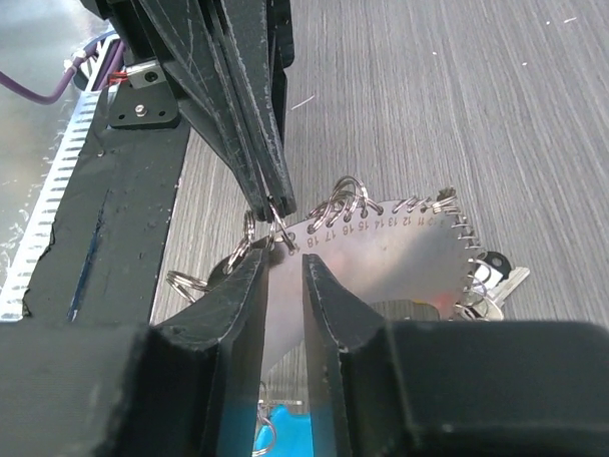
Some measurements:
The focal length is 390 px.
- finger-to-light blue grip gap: 9.4 cm.
